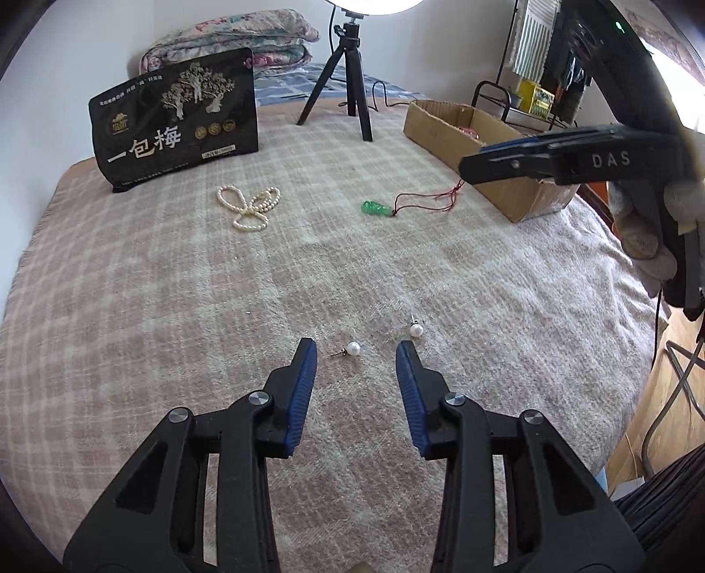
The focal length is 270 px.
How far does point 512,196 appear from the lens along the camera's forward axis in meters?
0.261

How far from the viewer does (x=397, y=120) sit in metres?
0.458

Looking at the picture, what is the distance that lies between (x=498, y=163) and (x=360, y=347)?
13.9 centimetres

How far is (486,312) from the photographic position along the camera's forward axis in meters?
0.192

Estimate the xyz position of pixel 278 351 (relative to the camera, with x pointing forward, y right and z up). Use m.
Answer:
(0.160, -0.046, -0.045)

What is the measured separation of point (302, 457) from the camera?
4.78 inches

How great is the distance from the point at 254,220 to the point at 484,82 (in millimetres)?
2106

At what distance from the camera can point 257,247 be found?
21.2cm

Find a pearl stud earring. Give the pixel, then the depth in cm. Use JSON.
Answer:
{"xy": [354, 349], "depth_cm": 16.2}

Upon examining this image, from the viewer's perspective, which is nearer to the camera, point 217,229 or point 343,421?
point 343,421

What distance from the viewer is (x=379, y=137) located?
0.387 metres

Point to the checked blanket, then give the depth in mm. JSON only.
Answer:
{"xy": [176, 309], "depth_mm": 166}

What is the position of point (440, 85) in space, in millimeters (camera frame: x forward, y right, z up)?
(1643, 677, 1493)

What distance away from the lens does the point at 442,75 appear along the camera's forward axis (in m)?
1.572

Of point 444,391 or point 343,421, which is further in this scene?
point 343,421

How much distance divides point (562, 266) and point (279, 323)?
0.972 feet

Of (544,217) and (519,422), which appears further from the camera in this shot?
(544,217)

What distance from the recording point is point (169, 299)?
0.171m

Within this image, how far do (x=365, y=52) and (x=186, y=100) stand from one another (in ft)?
5.412
